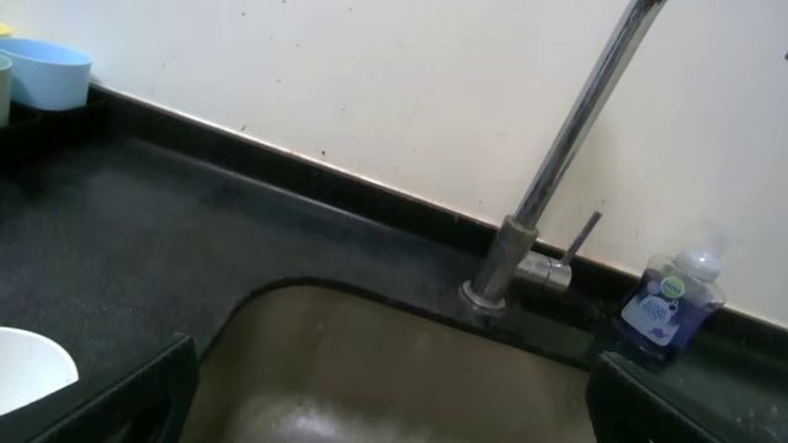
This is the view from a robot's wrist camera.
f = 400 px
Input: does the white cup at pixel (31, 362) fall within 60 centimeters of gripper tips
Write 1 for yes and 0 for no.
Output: 1
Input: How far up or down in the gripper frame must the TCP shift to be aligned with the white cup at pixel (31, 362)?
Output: down by 10.5 centimeters
